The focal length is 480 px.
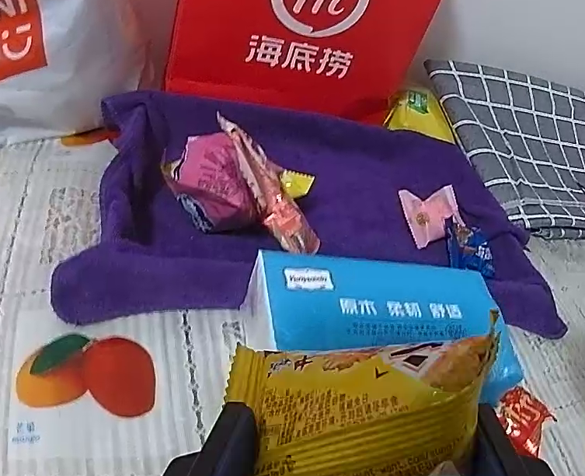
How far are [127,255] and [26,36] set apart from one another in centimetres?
20.1

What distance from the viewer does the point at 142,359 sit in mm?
263

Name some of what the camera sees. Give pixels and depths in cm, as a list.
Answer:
- crinkly yellow snack packet (357, 437): 9.1 cm

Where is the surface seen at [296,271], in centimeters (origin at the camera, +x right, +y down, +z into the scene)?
(0.2, 1.9, 26.3)

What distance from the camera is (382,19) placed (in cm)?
39.7

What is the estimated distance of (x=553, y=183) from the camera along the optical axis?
0.519 meters

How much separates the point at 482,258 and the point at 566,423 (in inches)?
6.21

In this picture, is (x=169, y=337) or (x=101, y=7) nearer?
(x=169, y=337)

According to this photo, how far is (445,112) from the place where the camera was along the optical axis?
51.2 centimetres

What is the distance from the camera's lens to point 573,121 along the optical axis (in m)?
0.590

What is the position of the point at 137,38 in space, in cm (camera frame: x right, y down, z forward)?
(-14.2, -17.9, 38.8)

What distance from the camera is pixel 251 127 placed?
43.8cm

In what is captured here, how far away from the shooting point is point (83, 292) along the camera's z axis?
0.852 feet

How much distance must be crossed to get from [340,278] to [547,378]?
209mm

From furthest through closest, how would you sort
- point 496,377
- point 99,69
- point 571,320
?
1. point 571,320
2. point 99,69
3. point 496,377

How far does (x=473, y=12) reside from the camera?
1.713 feet

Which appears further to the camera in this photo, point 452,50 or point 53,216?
point 452,50
